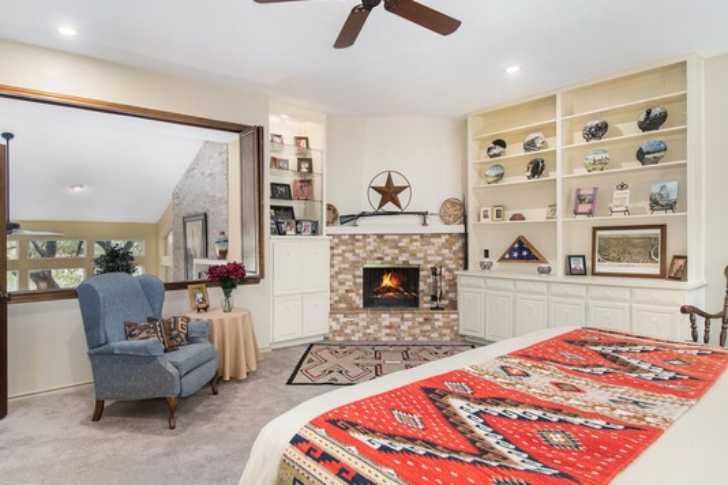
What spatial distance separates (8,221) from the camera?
3.31 m

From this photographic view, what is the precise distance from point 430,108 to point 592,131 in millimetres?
1799

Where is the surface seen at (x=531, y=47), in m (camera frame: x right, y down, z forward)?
(1.37, -1.61, 3.52)

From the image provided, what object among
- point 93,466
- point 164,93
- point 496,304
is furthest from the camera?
point 496,304

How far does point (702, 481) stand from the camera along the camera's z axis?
0.96 metres

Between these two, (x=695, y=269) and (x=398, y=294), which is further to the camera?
(x=398, y=294)

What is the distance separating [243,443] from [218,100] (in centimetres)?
331

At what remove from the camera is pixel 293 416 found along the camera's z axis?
4.21ft

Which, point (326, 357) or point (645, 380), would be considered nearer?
point (645, 380)

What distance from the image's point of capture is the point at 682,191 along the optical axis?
3.98 metres

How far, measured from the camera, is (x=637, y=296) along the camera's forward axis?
148 inches

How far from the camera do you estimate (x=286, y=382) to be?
3.67 metres

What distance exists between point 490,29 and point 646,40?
1343 mm

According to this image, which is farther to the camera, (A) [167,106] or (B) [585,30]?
(A) [167,106]

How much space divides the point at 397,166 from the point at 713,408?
4556mm

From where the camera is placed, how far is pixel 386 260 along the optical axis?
5.46 meters

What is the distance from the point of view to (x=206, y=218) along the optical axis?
4.53m

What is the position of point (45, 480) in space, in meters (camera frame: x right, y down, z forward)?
(-1.65, 1.23, 2.14)

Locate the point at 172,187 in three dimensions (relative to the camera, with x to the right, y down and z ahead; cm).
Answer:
(-202, -58, 439)

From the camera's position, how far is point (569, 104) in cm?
461

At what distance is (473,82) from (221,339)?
3.47 m

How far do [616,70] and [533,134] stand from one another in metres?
1.00

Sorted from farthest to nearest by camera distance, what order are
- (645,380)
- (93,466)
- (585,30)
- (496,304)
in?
(496,304) → (585,30) → (93,466) → (645,380)
